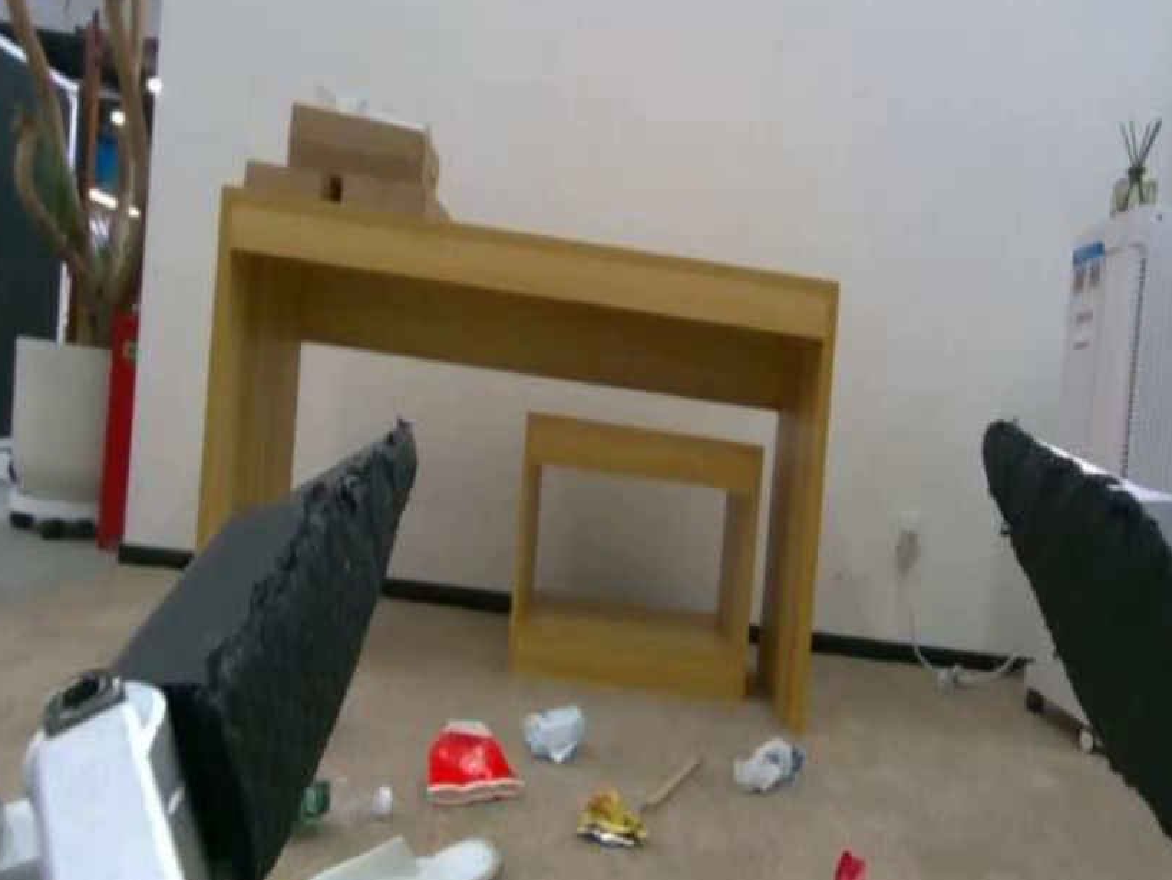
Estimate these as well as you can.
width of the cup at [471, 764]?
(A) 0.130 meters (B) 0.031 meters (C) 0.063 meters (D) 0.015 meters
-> (A) 0.130 meters
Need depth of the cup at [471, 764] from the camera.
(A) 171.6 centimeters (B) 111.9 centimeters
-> (B) 111.9 centimeters
